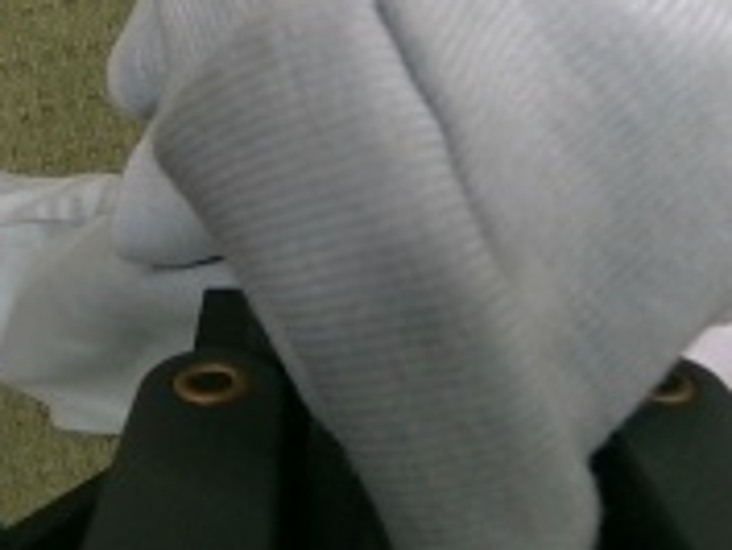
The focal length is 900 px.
[INFO] closer: point <349, 394> or point <39, 84>: point <349, 394>
[INFO] Euclidean point <481, 514>–point <299, 150>: 0.029 meters
[INFO] point <299, 150> distance from viewpoint: 0.062 meters
